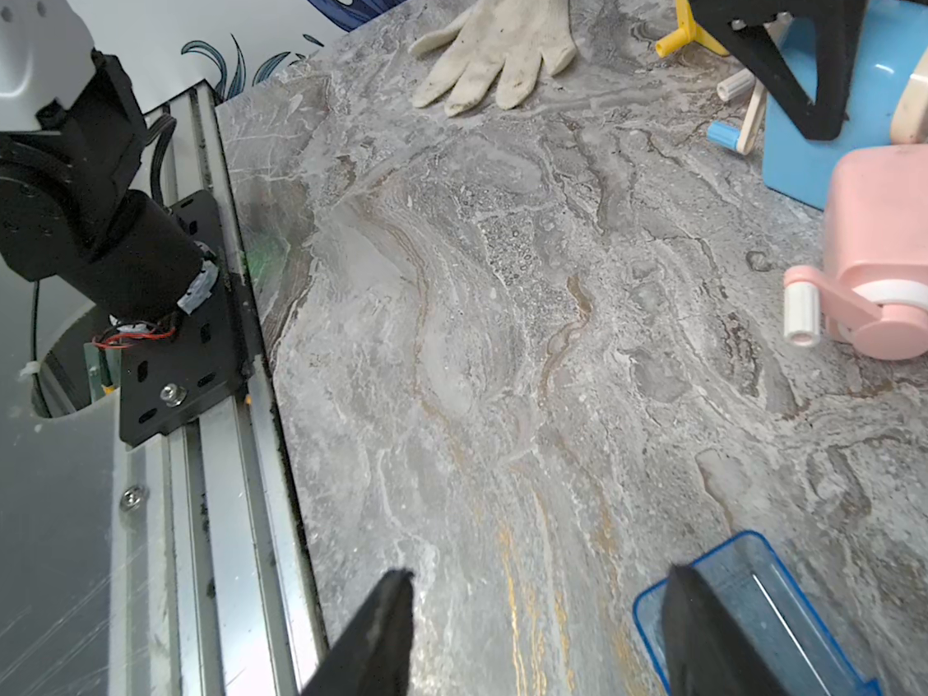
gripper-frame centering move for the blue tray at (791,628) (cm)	8.2 right / 9.1 down
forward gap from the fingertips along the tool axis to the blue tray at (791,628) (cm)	5.6
